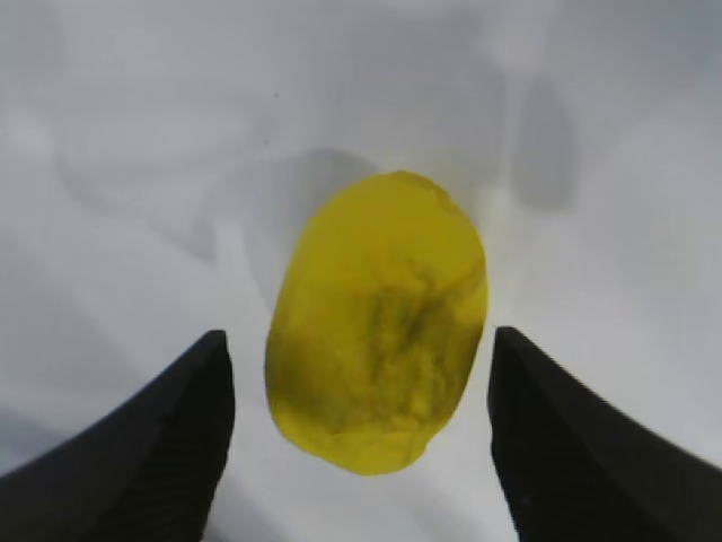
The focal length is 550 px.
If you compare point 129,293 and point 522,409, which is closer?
point 522,409

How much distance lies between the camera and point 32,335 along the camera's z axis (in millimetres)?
182

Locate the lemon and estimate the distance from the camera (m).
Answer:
[377, 340], 0.110 m

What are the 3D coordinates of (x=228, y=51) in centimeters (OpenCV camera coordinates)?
(-3.4, -5.1, 14.2)

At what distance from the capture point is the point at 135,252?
164 millimetres

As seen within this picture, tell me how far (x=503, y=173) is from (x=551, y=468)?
0.236 feet

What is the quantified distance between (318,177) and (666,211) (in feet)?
0.276

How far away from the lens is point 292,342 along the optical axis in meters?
0.115

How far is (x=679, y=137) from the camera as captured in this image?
12.4 centimetres

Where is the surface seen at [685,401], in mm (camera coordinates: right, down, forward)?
(80, 38, 140)

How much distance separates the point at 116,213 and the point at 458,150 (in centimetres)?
10.0

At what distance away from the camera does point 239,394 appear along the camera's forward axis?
0.171 meters

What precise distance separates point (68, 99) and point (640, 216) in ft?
0.503

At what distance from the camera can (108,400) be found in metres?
0.184

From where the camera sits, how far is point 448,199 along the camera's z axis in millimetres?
126

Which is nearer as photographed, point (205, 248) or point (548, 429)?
point (548, 429)

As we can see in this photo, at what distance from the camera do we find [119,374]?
7.06 inches

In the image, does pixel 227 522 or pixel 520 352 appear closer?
pixel 520 352
